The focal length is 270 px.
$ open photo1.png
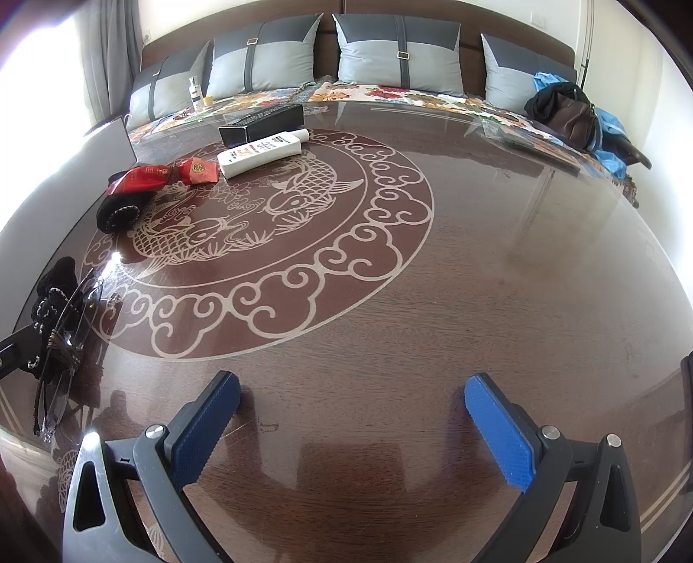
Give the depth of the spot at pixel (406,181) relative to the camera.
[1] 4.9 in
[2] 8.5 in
[2] 8.5 in
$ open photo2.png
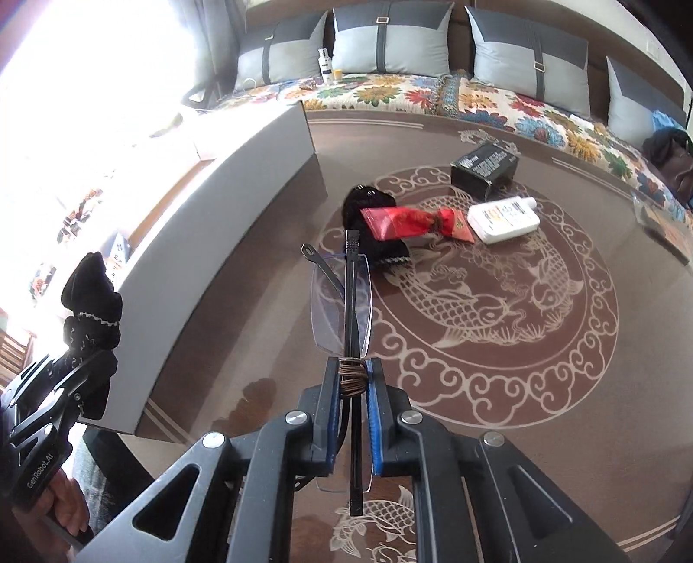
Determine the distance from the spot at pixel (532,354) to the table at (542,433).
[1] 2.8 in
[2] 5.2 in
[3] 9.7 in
[1] 2.8 in
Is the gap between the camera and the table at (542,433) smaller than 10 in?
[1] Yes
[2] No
[1] Yes
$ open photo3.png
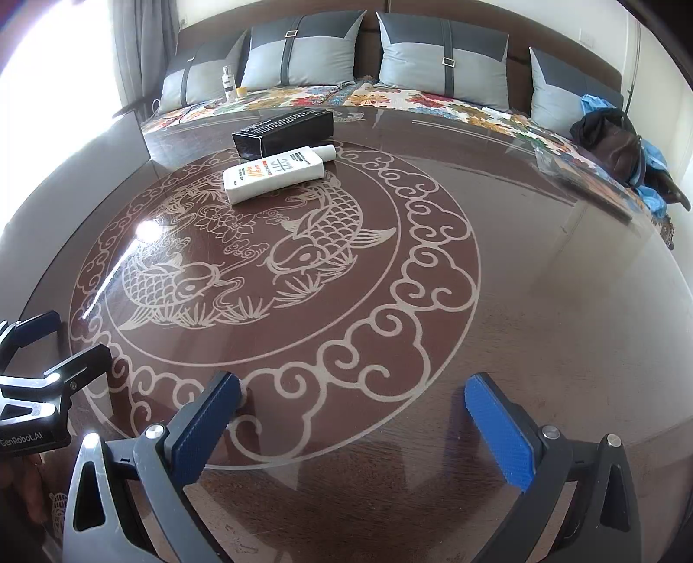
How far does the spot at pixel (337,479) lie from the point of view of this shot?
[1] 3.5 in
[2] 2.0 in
[1] 3.5 in
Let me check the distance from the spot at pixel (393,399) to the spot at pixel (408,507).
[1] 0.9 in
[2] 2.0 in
[2] 2.0 in
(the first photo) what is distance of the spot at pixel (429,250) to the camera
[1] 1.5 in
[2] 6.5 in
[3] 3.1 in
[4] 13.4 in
[2] 6.5 in
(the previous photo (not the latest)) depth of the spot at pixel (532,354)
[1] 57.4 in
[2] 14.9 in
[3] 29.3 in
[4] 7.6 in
[4] 7.6 in
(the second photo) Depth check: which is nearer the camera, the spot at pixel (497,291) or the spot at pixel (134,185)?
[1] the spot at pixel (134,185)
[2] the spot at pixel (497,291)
[2] the spot at pixel (497,291)
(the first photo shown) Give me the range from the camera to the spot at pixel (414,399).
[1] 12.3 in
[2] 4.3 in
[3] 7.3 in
[2] 4.3 in
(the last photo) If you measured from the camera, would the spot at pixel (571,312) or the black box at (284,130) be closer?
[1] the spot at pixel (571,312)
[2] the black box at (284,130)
[1] the spot at pixel (571,312)
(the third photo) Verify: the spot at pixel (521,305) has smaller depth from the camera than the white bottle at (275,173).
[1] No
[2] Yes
[2] Yes
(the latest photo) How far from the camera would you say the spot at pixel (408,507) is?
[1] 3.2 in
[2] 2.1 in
[1] 3.2 in
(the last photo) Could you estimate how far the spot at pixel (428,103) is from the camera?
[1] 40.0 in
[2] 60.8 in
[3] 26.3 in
[3] 26.3 in
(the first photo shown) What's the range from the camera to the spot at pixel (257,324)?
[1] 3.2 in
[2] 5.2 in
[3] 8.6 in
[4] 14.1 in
[2] 5.2 in
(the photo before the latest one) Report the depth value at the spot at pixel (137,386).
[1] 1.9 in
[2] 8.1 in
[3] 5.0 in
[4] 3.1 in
[2] 8.1 in
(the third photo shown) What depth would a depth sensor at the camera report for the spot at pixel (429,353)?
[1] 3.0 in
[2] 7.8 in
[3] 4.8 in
[3] 4.8 in
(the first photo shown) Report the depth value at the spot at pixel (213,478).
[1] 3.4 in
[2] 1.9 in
[1] 3.4 in
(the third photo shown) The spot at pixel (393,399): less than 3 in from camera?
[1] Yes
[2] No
[2] No
